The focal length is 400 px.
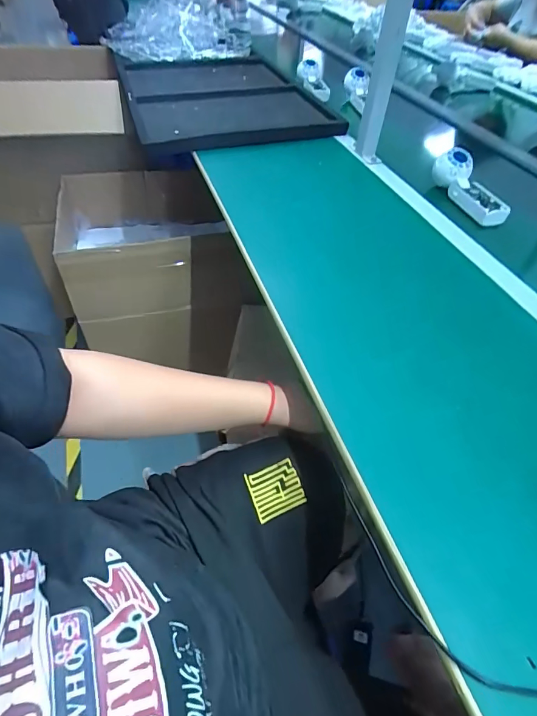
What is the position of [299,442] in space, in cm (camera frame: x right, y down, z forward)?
(3.8, 10.5, 49.3)

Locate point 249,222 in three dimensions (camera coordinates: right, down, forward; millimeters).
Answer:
(-47, -329, 962)

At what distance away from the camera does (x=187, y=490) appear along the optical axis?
0.460 m

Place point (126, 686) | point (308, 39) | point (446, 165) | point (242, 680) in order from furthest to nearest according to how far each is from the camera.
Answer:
point (308, 39) → point (446, 165) → point (242, 680) → point (126, 686)

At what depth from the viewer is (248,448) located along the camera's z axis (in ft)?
1.643

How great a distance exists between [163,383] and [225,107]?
2.663 ft

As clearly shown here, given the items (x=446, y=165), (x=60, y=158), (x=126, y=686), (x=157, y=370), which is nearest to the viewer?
(x=126, y=686)

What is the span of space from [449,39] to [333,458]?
1.876m

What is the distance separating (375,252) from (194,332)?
20.37 inches

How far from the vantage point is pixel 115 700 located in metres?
0.225

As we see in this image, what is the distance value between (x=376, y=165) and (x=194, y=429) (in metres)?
0.612

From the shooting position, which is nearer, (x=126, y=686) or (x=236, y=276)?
(x=126, y=686)

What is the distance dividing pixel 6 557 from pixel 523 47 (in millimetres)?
2046

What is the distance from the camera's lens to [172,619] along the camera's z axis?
0.892 feet

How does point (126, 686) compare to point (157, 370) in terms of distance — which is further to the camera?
point (157, 370)

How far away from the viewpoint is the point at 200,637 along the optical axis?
0.286m

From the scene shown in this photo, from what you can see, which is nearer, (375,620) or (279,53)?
(375,620)

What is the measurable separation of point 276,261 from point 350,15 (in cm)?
194.6

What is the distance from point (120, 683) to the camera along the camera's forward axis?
23.0 cm

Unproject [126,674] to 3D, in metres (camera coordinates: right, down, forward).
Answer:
(-0.085, 0.188, 0.235)

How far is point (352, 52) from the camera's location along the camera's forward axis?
155.6 cm

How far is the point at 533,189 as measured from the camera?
1052 millimetres

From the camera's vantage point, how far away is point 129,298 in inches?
37.92
